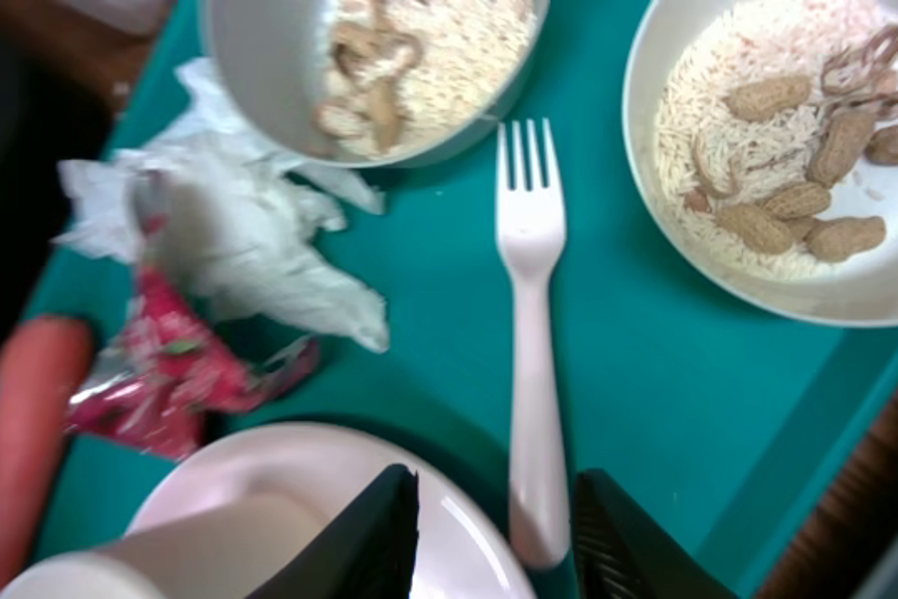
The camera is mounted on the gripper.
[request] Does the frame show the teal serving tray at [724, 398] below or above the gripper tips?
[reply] In the frame, the teal serving tray at [724, 398] is above the gripper tips.
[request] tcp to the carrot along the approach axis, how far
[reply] Roughly 12.4 cm ahead of the tips.
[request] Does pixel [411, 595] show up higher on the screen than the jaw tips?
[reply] No.
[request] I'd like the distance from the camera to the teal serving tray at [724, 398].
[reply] Around 18.8 cm.
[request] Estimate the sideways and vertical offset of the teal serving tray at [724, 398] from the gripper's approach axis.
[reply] It's 8.1 cm to the right and 3.9 cm down.
